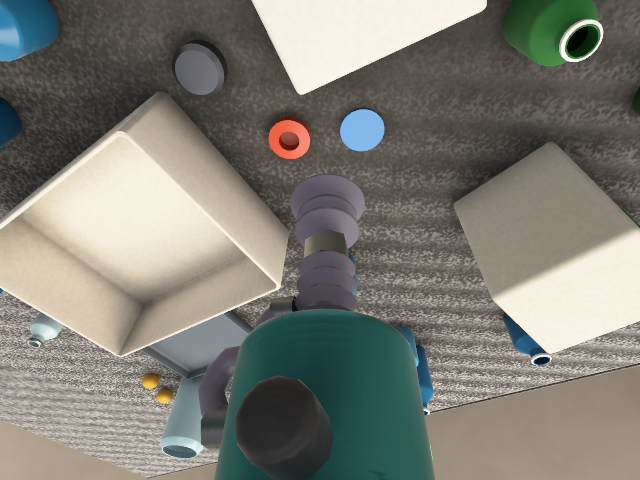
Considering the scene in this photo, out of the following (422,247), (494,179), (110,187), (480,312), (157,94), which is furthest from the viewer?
(480,312)

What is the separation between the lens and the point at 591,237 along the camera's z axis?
27.2 cm

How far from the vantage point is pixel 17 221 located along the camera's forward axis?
43.0 centimetres

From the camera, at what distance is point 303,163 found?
0.384m

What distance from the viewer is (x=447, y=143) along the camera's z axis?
0.365 meters

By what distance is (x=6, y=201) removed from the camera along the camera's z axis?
430 mm

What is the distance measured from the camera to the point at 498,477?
1.731 m

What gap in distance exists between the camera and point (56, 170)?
400mm

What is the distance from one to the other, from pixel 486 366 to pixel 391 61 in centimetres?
51.8

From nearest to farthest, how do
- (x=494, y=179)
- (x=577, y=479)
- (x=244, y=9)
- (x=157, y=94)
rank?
1. (x=244, y=9)
2. (x=157, y=94)
3. (x=494, y=179)
4. (x=577, y=479)

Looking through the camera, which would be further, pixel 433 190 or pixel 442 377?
pixel 442 377

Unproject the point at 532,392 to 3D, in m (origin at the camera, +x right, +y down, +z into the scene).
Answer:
(1.080, 0.775, 1.887)

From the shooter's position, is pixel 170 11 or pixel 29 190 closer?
pixel 170 11

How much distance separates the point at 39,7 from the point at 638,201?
587mm

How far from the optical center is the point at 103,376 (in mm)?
683

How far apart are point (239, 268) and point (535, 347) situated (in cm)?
38.7

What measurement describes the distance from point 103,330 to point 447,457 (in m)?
1.983

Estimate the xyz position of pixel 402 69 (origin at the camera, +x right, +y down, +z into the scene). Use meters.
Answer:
(0.072, -0.148, 0.322)

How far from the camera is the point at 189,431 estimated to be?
58.5cm

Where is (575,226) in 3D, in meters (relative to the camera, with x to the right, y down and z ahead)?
(0.197, -0.010, 0.286)

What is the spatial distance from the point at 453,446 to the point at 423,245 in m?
1.902

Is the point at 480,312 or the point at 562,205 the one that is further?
the point at 480,312

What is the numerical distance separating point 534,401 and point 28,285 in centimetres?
214.6
